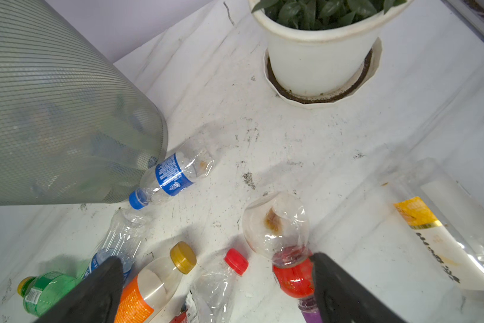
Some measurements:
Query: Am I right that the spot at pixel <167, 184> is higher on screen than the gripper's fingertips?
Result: yes
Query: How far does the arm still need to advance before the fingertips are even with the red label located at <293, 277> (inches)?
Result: about 3.0 in
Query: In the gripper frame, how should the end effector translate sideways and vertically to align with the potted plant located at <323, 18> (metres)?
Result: right by 0.111 m / up by 0.108 m
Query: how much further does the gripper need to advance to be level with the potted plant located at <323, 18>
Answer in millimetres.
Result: about 169 mm
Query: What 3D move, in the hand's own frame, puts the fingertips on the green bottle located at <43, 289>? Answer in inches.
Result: left by 11.2 in / down by 10.2 in / forward by 5.5 in
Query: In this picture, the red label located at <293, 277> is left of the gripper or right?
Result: right
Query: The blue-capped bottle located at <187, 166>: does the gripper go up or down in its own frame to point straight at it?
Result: down
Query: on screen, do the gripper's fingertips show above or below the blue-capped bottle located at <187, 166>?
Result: below
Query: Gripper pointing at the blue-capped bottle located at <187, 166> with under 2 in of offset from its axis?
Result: no
